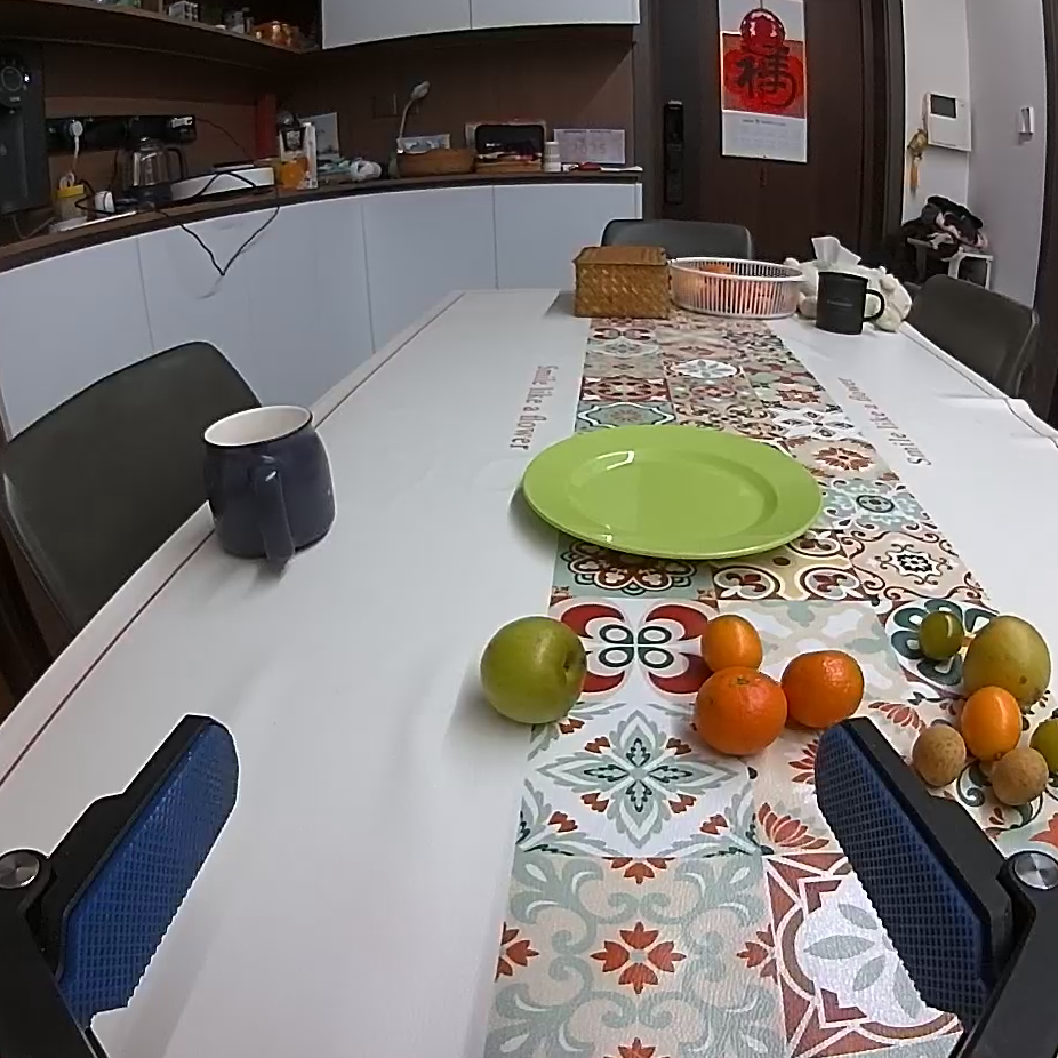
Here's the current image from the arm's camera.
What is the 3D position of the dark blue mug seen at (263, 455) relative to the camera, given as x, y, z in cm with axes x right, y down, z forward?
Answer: (-16.9, -4.4, 42.9)
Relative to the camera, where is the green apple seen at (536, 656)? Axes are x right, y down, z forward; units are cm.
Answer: (0.5, 5.8, 30.4)
